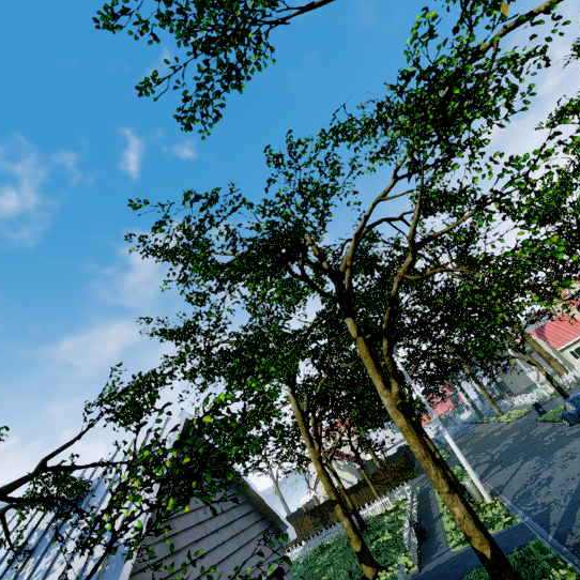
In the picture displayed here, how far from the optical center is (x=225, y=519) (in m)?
7.80

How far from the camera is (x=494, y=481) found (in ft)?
63.4

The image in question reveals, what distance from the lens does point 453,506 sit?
8909mm

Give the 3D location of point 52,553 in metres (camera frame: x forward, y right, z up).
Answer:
(6.15, -4.02, -4.46)

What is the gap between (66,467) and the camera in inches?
188

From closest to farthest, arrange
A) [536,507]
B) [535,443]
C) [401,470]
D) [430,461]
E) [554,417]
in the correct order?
1. [430,461]
2. [536,507]
3. [535,443]
4. [554,417]
5. [401,470]

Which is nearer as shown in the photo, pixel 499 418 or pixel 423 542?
pixel 423 542

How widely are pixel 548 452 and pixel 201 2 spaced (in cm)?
2454

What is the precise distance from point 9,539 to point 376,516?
2731cm

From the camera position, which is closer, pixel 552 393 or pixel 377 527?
pixel 377 527

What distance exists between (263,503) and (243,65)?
10.9 m

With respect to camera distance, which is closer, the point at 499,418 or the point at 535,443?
the point at 535,443

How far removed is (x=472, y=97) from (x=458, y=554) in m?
14.7

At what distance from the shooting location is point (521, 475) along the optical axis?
57.4 ft

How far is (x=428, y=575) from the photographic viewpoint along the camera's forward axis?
12.4 metres

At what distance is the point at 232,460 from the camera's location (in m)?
3.33

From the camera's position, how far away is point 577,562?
28.5 feet

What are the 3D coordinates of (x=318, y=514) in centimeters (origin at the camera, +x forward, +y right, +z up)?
(3951, 324, -2478)

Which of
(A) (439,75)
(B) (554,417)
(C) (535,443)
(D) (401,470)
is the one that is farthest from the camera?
(D) (401,470)

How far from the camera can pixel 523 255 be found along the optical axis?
7106 millimetres

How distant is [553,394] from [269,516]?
41.4 m

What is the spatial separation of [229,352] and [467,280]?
10.5 metres

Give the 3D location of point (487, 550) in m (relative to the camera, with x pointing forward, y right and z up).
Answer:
(8.43, 4.72, -6.17)
